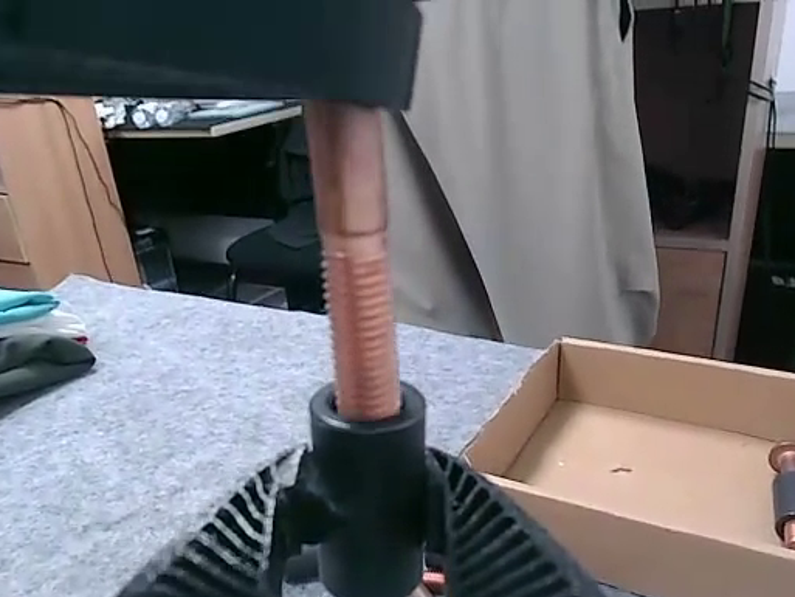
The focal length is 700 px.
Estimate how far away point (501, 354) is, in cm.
50.3
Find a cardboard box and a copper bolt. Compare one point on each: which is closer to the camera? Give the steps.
Cardboard box: pixel (633, 450), depth ≈ 38.8 cm
Copper bolt: pixel (343, 131), depth ≈ 10.0 cm
Compare the depths: 10.0 < 38.8
Answer: copper bolt
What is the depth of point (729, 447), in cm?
38.3
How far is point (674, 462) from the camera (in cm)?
37.5
